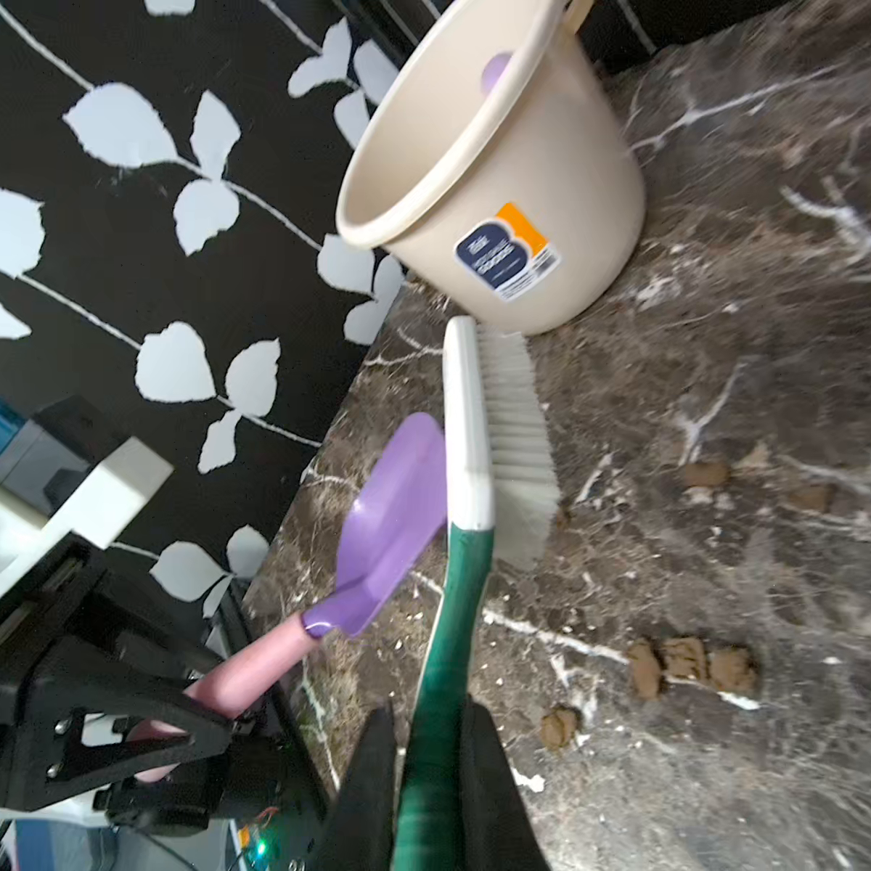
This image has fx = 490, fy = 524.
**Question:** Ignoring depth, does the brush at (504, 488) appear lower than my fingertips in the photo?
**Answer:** No.

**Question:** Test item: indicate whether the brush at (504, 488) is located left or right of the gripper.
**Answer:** Right.

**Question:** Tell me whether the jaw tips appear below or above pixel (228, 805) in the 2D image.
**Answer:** Above.

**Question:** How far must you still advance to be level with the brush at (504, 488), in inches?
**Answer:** Roughly 1.4 inches.

